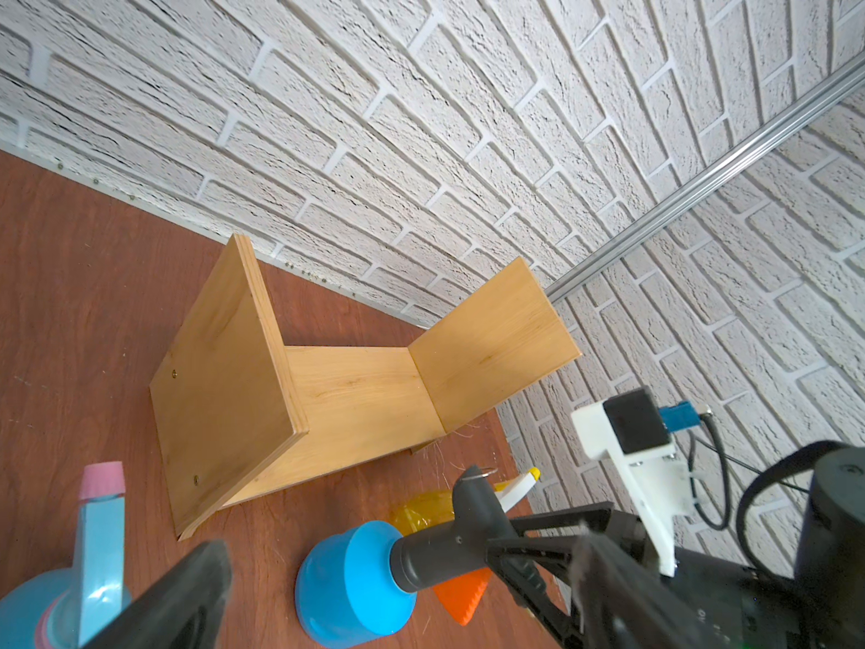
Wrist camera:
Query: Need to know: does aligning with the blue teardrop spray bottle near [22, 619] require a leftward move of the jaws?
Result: yes
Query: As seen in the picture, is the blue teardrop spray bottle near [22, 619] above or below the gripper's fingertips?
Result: below
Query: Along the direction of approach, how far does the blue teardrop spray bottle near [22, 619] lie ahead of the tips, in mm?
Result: about 51 millimetres
